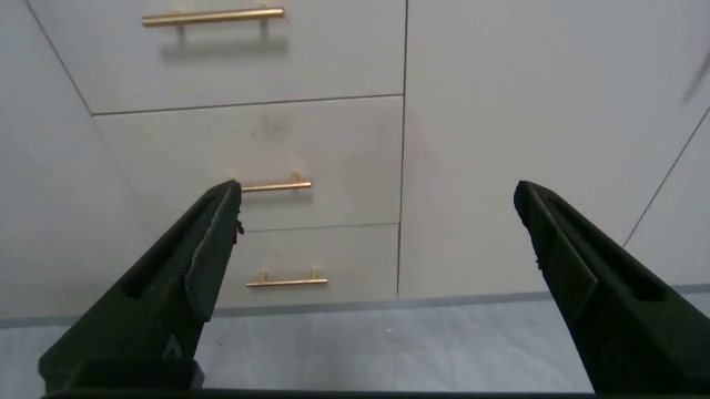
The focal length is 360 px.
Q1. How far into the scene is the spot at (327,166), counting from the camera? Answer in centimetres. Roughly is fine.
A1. I'd say 56 centimetres.

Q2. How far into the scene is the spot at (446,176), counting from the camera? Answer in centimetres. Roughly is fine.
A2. I'd say 58 centimetres.

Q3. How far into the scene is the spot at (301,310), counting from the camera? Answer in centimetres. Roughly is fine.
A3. I'd say 82 centimetres.

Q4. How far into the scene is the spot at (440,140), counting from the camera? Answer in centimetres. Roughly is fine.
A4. I'd say 53 centimetres.

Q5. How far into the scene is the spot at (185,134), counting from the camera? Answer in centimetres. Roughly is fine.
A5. I'd say 52 centimetres.

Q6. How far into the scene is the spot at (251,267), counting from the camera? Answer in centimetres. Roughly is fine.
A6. I'd say 74 centimetres.

